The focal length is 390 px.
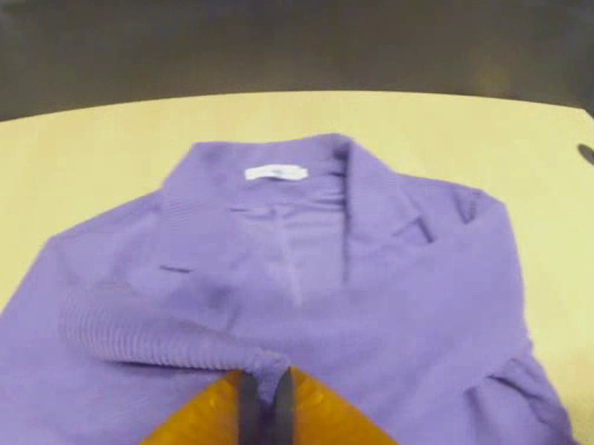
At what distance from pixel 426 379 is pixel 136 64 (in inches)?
18.97

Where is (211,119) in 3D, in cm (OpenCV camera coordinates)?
(-10.4, -14.5, 44.4)

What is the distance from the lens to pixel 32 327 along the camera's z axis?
8.04 inches

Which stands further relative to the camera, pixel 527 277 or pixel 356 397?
pixel 527 277

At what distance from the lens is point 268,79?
0.46m

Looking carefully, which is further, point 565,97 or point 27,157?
point 565,97

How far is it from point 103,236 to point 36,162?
0.21 metres

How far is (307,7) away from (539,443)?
1.757 ft

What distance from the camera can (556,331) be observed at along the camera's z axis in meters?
0.28

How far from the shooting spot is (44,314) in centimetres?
21.5

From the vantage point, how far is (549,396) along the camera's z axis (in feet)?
0.74

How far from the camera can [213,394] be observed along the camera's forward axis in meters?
0.12

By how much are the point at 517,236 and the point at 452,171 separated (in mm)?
118

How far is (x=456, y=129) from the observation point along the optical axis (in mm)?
484

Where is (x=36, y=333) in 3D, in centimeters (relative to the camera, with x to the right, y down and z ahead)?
(-17.5, 8.8, 20.1)

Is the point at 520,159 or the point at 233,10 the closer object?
the point at 233,10

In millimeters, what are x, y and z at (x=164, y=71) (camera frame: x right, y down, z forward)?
(-163, -216, 417)

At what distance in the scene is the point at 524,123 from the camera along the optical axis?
52.2cm

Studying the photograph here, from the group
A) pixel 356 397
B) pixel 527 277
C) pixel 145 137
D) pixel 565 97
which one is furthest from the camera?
pixel 565 97

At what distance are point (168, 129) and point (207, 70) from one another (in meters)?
0.10

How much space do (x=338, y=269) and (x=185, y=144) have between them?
0.797 feet

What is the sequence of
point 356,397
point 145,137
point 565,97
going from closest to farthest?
1. point 356,397
2. point 145,137
3. point 565,97

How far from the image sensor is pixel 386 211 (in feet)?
1.10
